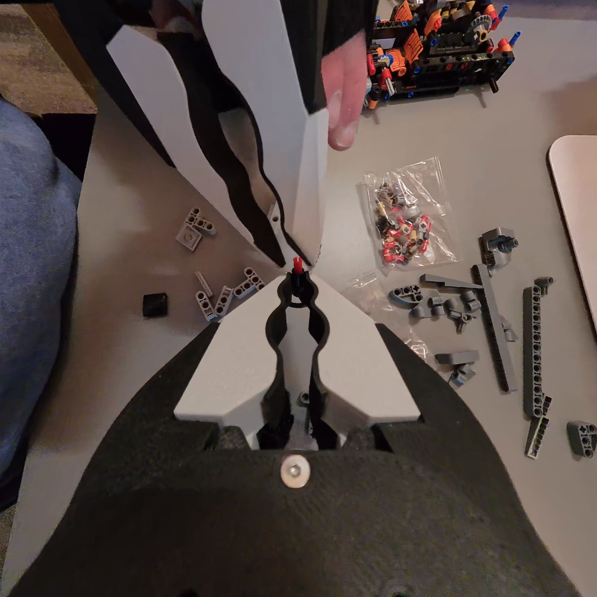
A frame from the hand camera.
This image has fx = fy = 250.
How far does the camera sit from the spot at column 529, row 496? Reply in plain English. I'd say 18.2 centimetres.
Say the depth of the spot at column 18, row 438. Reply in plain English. It's about 16.0 centimetres away.
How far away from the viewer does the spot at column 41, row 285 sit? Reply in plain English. Roughly 16.3 centimetres from the viewpoint.
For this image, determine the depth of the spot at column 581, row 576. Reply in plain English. It's about 17.3 centimetres away.
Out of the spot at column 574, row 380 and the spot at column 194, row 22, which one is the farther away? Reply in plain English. The spot at column 574, row 380, I'd say.
